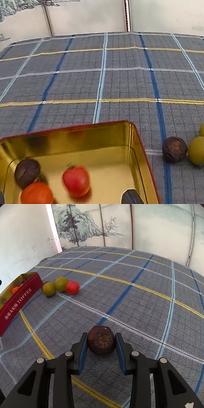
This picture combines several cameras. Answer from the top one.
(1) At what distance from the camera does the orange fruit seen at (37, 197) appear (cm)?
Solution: 19.0 cm
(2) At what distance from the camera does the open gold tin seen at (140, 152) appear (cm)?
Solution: 22.0 cm
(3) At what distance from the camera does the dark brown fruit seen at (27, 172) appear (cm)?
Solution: 22.0 cm
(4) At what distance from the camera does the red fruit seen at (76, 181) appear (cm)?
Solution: 21.1 cm
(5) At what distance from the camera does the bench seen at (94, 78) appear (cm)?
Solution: 41.9 cm
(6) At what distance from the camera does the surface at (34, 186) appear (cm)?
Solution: 20.1 cm
